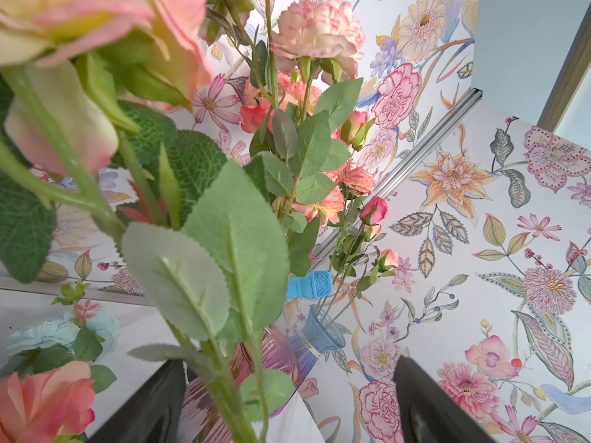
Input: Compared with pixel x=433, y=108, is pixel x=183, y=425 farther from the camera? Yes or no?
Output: No.
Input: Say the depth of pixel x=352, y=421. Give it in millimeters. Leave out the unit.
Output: 717
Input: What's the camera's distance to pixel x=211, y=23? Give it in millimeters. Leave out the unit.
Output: 215
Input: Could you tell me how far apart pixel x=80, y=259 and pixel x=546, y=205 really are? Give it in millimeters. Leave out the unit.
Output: 1012
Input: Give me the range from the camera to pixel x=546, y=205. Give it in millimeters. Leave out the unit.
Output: 683
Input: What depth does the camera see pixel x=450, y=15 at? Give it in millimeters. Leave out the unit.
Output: 594
